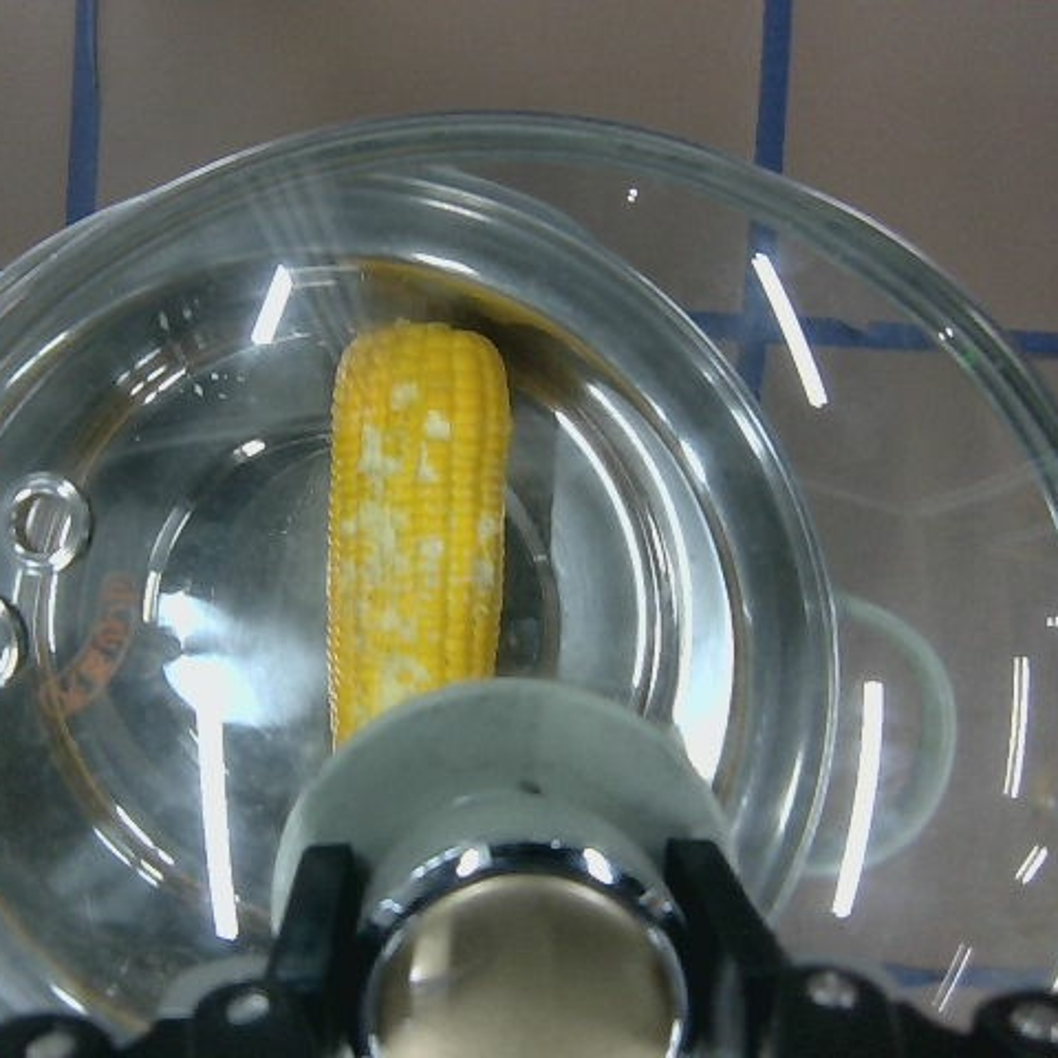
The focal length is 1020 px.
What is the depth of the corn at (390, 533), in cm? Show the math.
Actual size: about 4.8 cm
Endpoints: (331, 532), (501, 536)
Size in pixels = sqrt((501 - 331)^2 + (536 - 532)^2) = 170 px
Depth = focal length * actual size / size in pixels = 1020 * 4.8 / 170 = 28.8 cm
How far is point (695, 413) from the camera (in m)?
0.247
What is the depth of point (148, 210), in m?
0.194
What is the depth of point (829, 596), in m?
0.252
